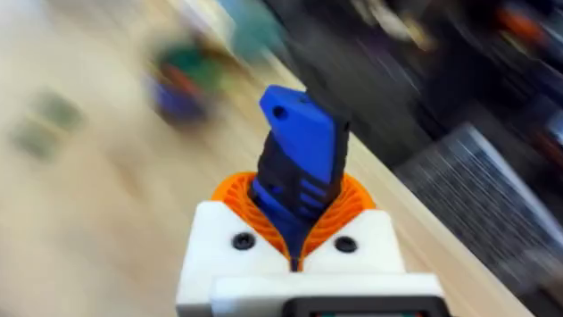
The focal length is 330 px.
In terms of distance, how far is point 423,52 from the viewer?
277.0 centimetres

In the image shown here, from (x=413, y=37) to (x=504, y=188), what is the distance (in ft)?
6.486

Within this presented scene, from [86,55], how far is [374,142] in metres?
1.688

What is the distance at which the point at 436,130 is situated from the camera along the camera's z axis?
155.6 cm

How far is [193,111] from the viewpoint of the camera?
528 millimetres

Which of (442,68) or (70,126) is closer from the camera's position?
(70,126)

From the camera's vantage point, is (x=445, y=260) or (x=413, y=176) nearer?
(x=445, y=260)

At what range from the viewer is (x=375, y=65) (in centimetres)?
262.2

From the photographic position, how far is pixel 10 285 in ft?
1.064

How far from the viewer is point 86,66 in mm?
555

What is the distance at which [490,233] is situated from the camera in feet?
4.203

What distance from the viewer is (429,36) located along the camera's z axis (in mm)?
2778

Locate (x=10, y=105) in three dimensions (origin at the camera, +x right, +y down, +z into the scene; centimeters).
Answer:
(-37.8, -7.4, 46.0)

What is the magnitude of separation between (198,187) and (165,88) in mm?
156

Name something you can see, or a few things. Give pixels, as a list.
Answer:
- screwdriver (299, 168)

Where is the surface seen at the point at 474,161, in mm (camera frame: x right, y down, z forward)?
(820, 12, 1374)

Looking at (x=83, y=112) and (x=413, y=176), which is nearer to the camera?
(x=83, y=112)

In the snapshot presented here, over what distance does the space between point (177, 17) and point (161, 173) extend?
1.473ft
